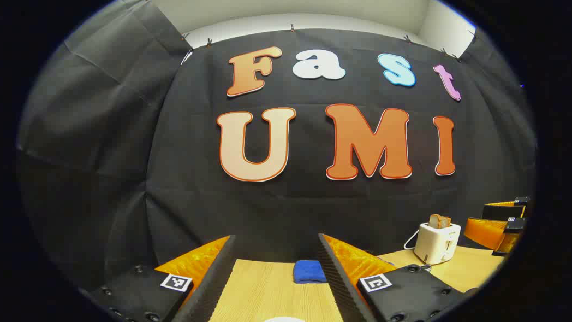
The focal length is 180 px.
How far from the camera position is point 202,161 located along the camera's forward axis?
0.646 m

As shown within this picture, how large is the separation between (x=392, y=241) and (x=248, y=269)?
22.82 inches

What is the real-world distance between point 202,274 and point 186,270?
0.011m

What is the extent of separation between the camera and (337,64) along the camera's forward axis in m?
0.668

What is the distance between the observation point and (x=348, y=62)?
0.671 meters

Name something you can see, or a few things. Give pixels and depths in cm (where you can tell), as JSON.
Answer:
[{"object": "white toaster", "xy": [436, 242]}, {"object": "folded blue cloth", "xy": [309, 271], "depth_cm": 46.3}]

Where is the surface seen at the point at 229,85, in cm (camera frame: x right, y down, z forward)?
(-24.7, -38.8, 68.5)

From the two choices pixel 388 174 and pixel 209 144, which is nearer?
pixel 388 174

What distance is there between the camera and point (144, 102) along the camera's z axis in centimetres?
52.5

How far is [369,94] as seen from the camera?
2.051 ft

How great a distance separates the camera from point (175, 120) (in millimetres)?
652

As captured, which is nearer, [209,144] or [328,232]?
[328,232]

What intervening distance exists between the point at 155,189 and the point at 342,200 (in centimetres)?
75.3

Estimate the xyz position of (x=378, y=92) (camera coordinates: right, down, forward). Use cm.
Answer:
(40.1, -33.1, 62.2)

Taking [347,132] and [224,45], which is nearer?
[347,132]

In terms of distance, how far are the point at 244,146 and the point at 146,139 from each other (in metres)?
0.444

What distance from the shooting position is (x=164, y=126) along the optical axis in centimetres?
63.6

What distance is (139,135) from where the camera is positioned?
52.1 centimetres
